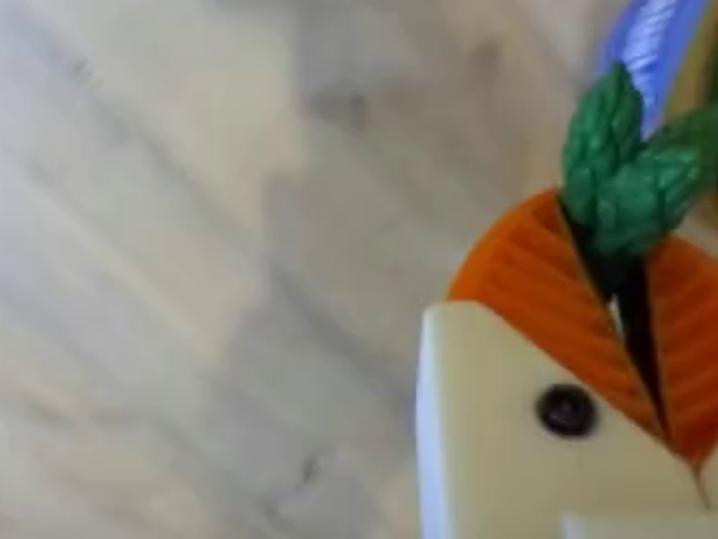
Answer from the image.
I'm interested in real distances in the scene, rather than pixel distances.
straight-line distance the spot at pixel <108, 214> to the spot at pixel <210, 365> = 7.6 centimetres
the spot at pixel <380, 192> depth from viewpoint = 33.3 centimetres
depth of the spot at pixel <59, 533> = 34.4 centimetres
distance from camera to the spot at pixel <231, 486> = 35.2 centimetres
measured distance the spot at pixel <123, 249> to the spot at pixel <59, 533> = 12.7 centimetres
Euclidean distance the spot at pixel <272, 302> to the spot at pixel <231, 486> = 8.5 centimetres
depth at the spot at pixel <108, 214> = 31.9 centimetres
